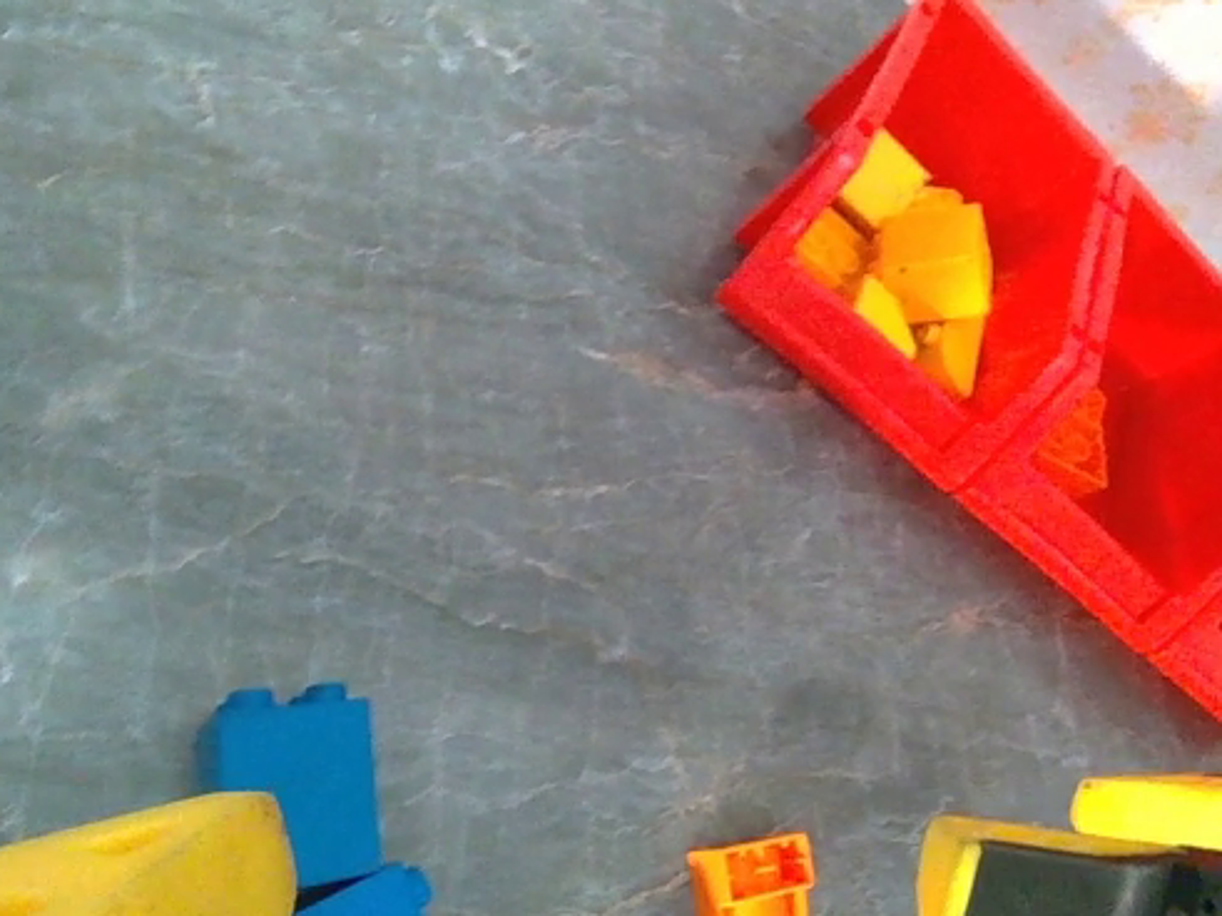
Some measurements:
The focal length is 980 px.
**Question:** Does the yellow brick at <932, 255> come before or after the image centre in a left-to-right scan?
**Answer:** After

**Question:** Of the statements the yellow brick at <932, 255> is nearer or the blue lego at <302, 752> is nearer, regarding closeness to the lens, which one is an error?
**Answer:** The yellow brick is nearer

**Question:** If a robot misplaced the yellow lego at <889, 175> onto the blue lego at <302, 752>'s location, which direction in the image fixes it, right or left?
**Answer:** Right

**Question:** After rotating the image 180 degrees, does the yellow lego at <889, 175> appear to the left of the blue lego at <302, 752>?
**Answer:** Yes

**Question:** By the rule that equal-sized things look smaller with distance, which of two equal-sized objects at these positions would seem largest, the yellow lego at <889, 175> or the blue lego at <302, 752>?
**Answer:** The blue lego

